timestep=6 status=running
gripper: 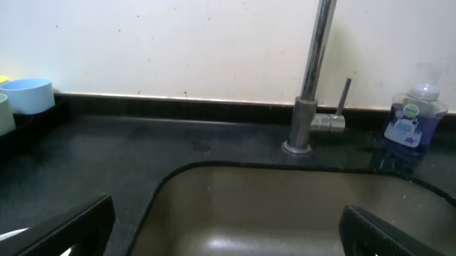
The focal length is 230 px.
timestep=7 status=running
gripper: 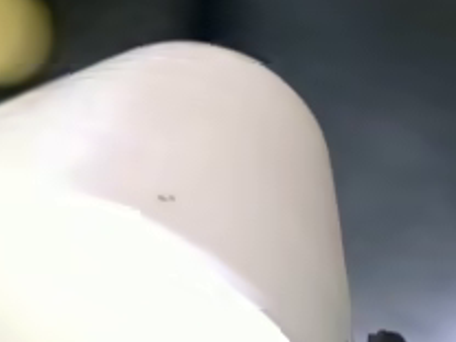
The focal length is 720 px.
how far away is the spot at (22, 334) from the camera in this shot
Approximately 13.3 centimeters
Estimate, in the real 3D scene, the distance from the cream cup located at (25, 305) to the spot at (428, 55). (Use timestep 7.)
Approximately 22.6 centimeters
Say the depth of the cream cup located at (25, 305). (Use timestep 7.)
Approximately 13.3 centimeters
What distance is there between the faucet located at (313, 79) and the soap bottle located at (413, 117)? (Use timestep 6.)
Approximately 19.2 centimeters
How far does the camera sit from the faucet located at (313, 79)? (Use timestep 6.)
Approximately 35.5 centimeters
